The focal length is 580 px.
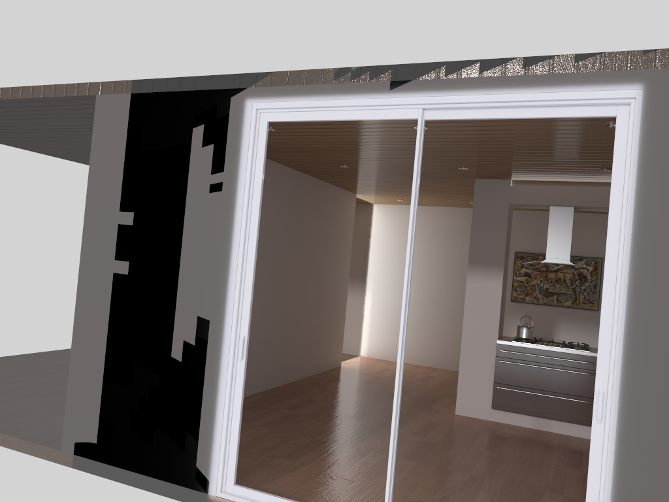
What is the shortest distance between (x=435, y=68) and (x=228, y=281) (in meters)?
1.86

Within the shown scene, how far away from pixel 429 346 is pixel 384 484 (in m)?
5.61

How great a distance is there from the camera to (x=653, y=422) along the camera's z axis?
282 cm

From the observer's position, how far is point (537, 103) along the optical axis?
314 cm

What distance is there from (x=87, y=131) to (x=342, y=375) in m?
4.65

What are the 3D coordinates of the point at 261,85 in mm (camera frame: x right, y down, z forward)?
(-481, -1093, 3822)

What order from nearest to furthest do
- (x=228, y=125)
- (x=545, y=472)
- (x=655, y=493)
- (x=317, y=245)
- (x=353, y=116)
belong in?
(x=655, y=493) → (x=353, y=116) → (x=228, y=125) → (x=545, y=472) → (x=317, y=245)

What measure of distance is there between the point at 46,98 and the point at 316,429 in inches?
147

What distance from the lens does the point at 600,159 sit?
506 centimetres

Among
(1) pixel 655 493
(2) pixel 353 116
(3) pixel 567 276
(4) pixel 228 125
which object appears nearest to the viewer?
(1) pixel 655 493

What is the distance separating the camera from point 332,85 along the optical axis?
142 inches

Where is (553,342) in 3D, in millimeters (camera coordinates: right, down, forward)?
(2414, 1011, 6382)

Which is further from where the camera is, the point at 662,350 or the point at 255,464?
the point at 255,464

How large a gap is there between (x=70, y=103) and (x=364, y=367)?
5954 millimetres

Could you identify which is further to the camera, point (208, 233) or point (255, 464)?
point (255, 464)

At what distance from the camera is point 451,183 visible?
715 cm

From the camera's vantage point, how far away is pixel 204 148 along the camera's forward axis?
3.98 meters

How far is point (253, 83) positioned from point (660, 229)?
2.57 metres

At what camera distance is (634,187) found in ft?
9.55

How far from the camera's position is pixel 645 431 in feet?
9.29

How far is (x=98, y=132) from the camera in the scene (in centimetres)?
438

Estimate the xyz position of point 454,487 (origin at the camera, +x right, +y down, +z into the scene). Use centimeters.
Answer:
(89, 177, 432)

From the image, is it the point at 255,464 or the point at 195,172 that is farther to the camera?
the point at 255,464
